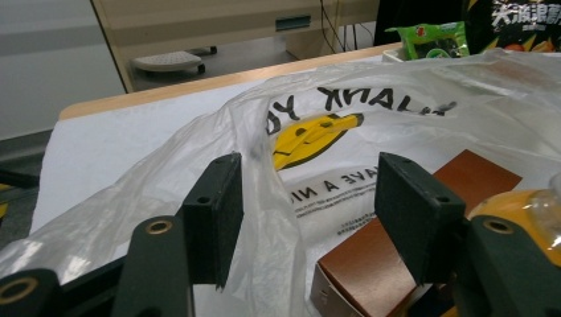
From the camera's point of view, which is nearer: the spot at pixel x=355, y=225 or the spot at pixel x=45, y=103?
the spot at pixel x=355, y=225
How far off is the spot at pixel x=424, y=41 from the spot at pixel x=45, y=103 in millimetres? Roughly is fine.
about 1448 millimetres
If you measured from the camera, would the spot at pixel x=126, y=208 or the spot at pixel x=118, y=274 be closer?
the spot at pixel x=118, y=274
